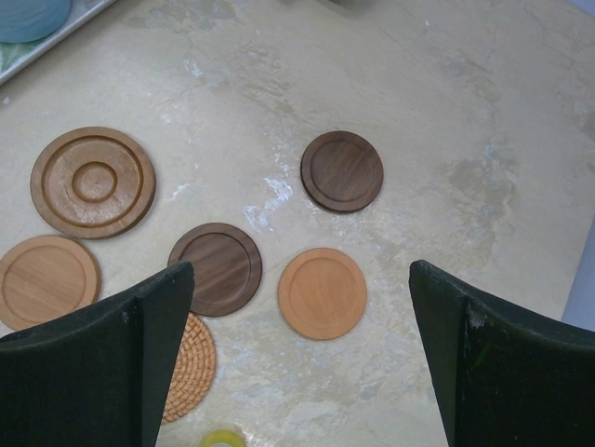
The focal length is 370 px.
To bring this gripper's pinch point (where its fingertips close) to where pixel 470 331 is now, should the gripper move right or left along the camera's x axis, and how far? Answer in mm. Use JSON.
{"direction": "right", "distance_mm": 45}

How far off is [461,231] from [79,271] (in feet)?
1.28

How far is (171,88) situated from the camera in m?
0.38

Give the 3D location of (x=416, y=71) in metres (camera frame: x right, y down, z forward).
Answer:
(0.134, -0.186, 0.429)

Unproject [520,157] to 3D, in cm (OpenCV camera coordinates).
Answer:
(25.8, -8.4, 43.2)

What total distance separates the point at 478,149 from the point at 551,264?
15.7 centimetres

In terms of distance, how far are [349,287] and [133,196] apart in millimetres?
230

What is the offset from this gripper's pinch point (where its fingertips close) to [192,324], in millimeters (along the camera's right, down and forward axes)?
(-103, 74, 193)

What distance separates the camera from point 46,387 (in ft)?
0.21

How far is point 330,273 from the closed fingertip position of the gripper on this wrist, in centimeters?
22.3

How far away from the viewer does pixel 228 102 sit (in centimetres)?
38.8

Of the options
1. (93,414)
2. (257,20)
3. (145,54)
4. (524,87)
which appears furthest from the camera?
(524,87)

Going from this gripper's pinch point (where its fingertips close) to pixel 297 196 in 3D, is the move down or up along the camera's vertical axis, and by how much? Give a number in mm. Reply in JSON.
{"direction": "up", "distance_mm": 50}

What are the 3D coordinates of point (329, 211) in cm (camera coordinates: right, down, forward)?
(2.7, -1.7, 38.6)

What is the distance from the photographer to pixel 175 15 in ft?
1.29

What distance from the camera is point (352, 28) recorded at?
425 mm

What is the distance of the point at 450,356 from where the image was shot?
0.358 ft

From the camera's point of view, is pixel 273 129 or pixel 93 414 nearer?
pixel 93 414

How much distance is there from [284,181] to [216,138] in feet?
0.27

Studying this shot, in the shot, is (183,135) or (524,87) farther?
(524,87)

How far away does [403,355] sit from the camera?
1.225 feet

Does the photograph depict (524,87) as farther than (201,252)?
Yes

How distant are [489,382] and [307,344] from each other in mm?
288

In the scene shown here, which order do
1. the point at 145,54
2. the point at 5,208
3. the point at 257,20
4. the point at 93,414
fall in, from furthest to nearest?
the point at 257,20
the point at 145,54
the point at 5,208
the point at 93,414

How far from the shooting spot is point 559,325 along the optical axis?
8.2cm

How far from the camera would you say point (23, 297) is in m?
0.32
